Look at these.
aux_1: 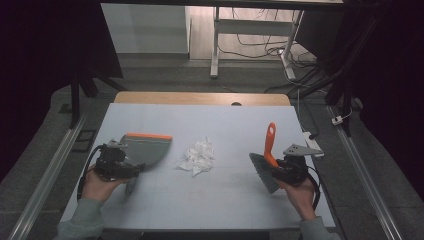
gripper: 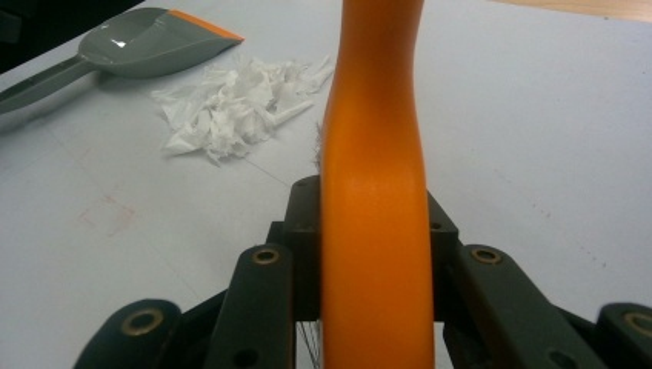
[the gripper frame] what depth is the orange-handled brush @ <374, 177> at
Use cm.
7.3

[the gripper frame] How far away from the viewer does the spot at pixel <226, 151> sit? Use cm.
27.0

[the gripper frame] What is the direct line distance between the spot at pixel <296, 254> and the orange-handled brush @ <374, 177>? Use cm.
2.5

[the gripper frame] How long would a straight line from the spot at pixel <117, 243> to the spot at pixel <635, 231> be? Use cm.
32.2

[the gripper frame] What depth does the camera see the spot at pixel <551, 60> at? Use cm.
27.7

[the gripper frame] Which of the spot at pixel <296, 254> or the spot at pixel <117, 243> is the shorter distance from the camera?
spot at pixel <296, 254>

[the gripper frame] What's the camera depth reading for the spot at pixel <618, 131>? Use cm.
22.1

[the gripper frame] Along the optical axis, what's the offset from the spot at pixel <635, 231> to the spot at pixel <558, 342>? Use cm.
-13.0

